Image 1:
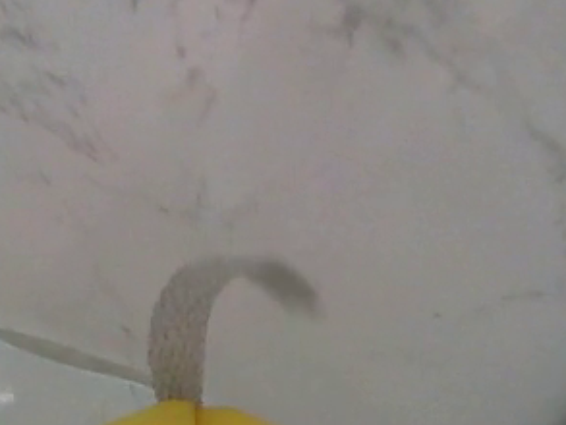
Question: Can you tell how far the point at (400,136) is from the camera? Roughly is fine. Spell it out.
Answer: Nine inches

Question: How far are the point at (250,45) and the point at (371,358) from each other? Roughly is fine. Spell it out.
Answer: Four inches

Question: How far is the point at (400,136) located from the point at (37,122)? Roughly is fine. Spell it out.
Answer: Four inches

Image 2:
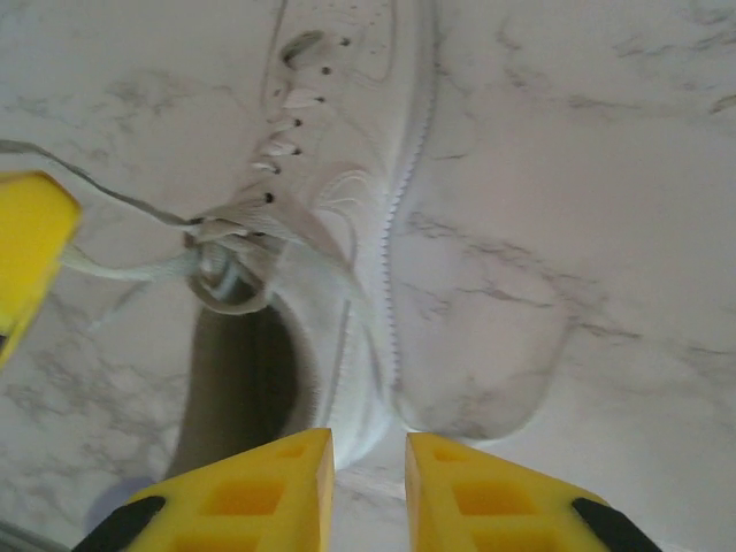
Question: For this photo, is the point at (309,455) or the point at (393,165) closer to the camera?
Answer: The point at (309,455)

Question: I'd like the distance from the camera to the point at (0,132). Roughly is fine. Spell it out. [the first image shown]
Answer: Nine inches

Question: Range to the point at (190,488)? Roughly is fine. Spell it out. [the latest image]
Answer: Three inches

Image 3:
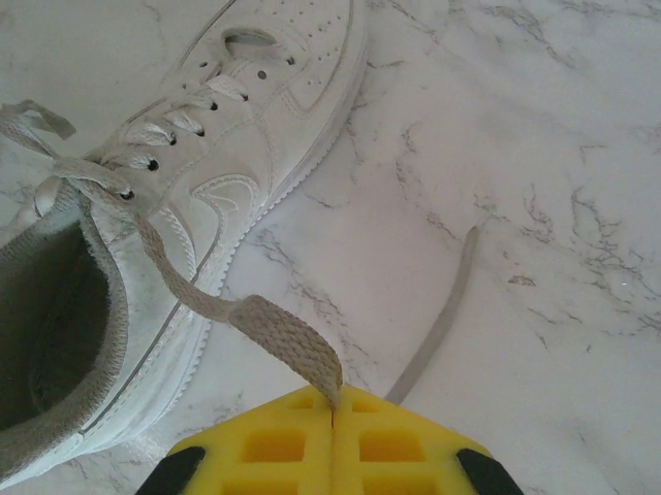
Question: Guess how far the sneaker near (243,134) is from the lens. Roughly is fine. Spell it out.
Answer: Seven inches

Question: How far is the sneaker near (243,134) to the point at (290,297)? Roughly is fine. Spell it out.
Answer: Four inches

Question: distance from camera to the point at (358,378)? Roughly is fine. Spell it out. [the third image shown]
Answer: Nine inches

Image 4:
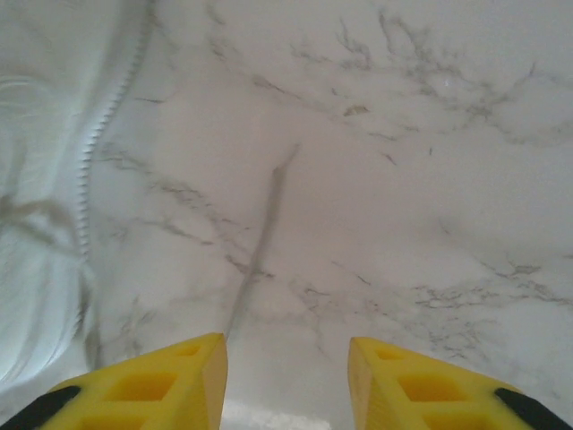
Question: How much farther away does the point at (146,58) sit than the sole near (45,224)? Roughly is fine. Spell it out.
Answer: Two inches

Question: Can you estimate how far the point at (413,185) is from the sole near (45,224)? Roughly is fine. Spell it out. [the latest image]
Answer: Seven inches

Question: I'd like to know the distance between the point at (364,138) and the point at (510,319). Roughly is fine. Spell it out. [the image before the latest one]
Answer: Five inches

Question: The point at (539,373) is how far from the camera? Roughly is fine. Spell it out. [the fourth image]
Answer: Eight inches

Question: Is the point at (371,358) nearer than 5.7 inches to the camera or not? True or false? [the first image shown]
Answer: False

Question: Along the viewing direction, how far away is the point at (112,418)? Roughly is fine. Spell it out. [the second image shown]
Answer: Fourteen inches

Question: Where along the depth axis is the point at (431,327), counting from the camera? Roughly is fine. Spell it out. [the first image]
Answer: Nine inches

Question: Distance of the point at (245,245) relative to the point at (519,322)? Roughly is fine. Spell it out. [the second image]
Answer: Five inches

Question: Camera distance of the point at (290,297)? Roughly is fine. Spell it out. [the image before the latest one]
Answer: Nine inches

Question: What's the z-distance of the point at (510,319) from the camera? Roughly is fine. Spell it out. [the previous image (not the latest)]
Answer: Nine inches

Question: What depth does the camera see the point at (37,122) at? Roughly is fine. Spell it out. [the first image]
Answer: Nine inches

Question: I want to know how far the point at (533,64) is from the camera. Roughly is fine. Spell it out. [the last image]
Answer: Eight inches

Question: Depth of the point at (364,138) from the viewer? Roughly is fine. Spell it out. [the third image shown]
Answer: Nine inches

